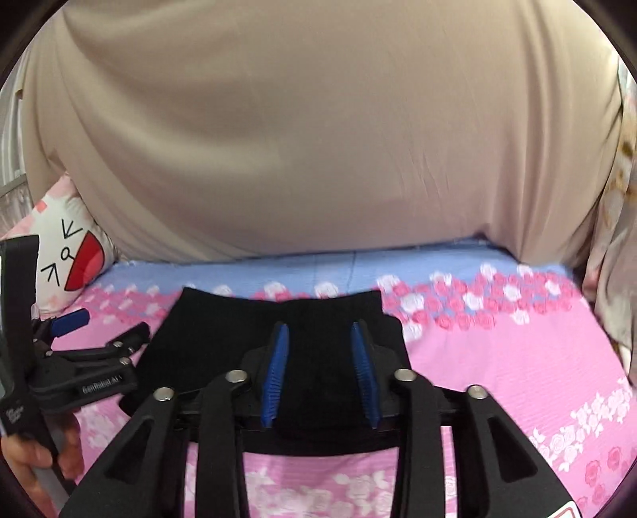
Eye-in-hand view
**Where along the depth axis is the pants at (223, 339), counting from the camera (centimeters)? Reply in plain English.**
The distance between the lens and the pants at (223, 339) is 30.4 cm.

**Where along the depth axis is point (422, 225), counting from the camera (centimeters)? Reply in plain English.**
Relative to the camera, point (422, 225) sits at a depth of 37.6 cm.

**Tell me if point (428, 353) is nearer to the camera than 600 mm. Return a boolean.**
True

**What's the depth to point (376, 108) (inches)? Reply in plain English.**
The distance from the camera to point (376, 108) is 9.7 in.

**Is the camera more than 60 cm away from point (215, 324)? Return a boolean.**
False

